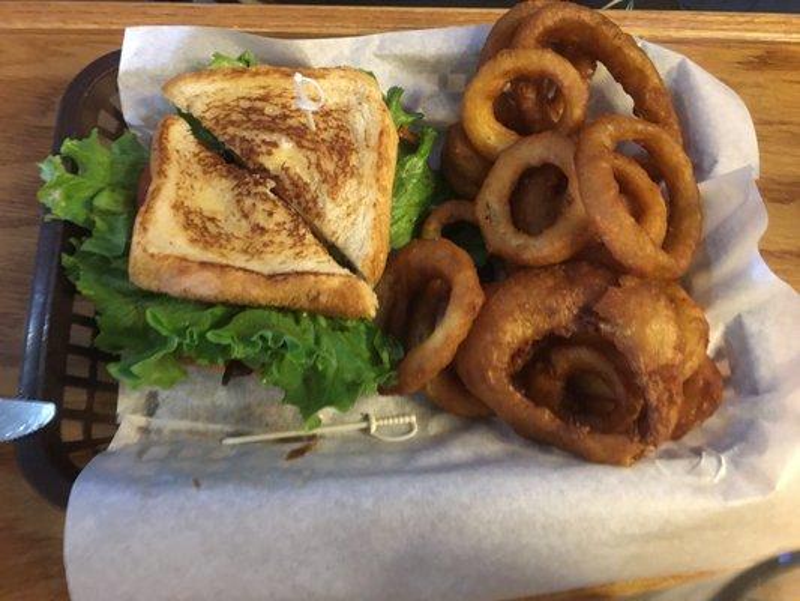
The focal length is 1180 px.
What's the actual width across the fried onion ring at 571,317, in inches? 3.1 in, roughly.
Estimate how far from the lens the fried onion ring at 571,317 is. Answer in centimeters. 51.7 cm from the camera.
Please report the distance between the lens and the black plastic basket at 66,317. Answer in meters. About 0.527 m.
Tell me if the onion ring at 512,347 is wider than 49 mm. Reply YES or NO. YES.
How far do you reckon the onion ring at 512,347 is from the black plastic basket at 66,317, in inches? My estimate is 7.9 in.
